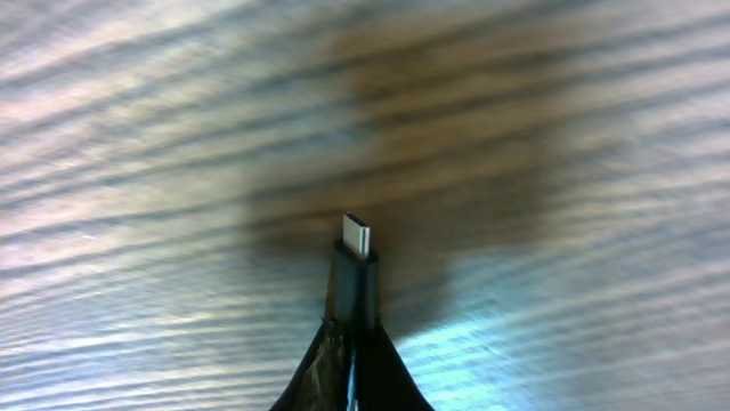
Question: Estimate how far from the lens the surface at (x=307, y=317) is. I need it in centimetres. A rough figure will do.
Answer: 10 cm

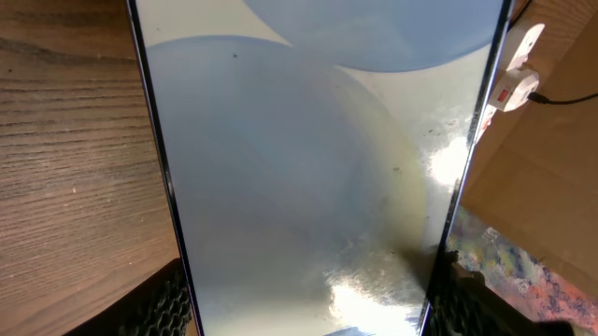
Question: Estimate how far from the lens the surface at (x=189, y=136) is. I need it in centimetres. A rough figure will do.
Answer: 7 cm

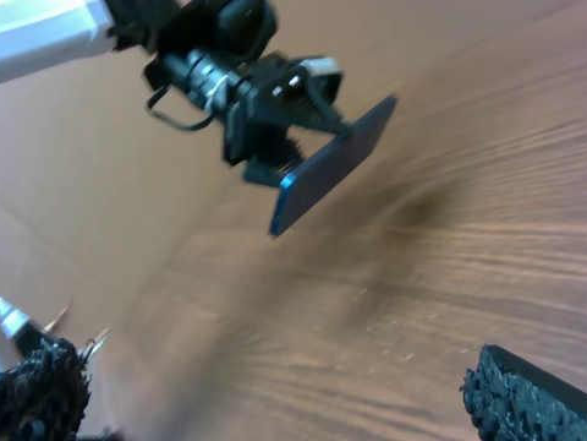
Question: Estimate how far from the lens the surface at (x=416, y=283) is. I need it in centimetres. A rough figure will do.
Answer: 35 cm

